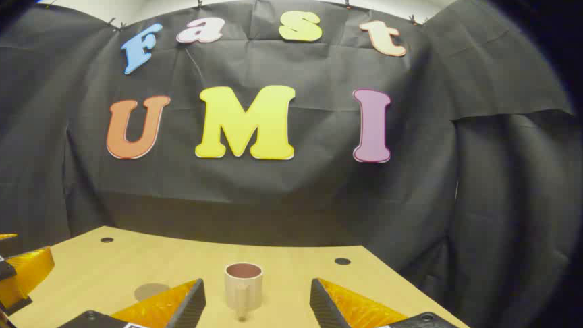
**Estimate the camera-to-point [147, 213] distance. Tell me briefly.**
Looks like 0.699 m.

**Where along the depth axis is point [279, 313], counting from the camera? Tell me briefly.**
Its depth is about 0.343 m.

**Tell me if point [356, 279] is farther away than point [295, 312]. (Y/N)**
Y

